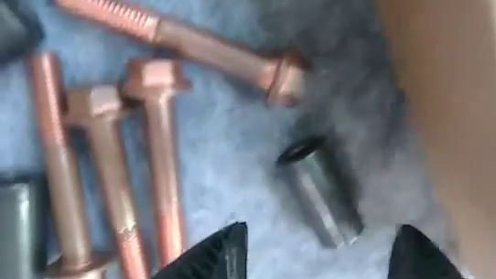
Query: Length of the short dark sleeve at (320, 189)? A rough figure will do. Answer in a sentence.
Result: The longest measurement of the short dark sleeve at (320, 189) is around 4 centimetres.
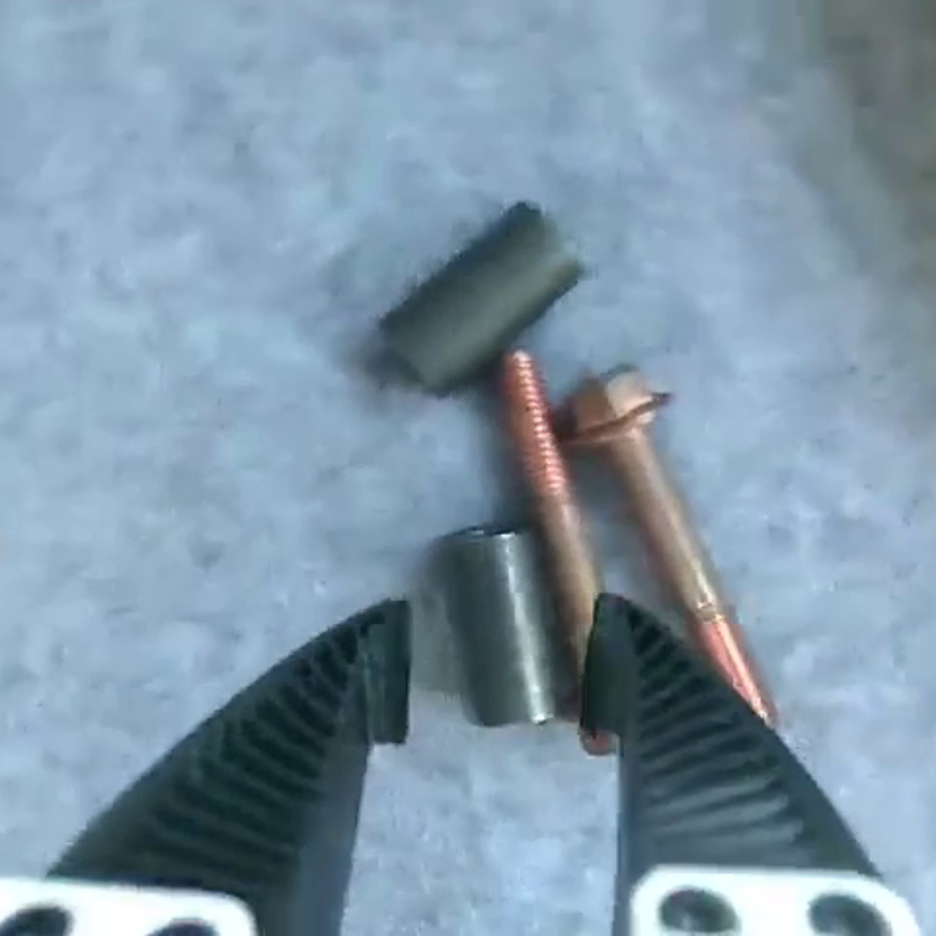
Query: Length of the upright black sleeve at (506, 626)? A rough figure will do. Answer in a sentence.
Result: The longest measurement of the upright black sleeve at (506, 626) is around 4 centimetres.
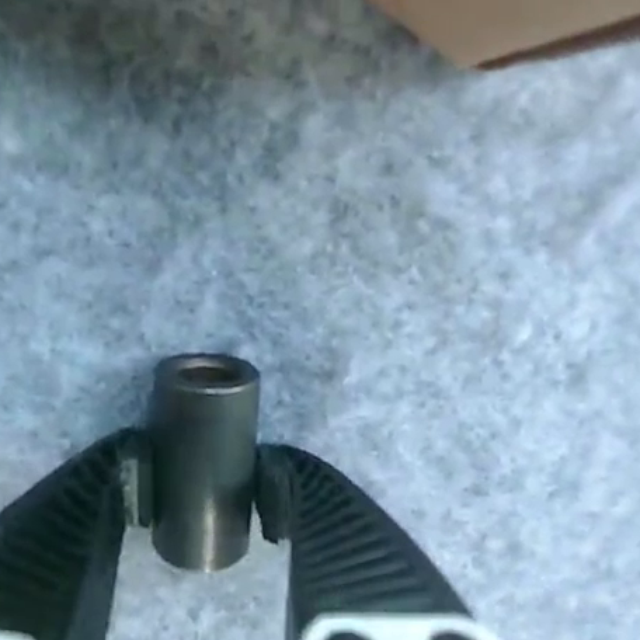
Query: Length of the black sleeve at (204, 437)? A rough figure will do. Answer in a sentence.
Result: The longest measurement of the black sleeve at (204, 437) is around 4 centimetres.
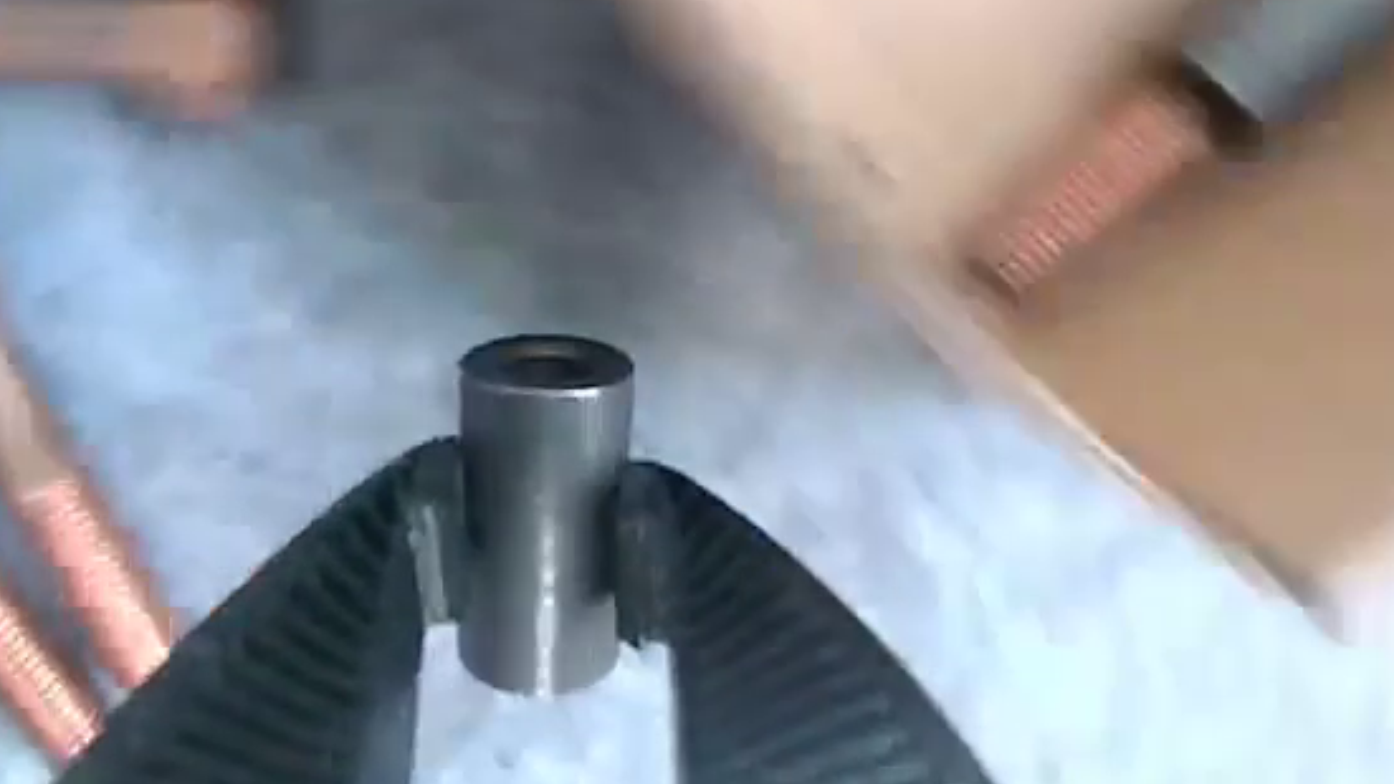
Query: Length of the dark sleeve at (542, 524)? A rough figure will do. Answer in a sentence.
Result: The longest measurement of the dark sleeve at (542, 524) is around 4 centimetres.
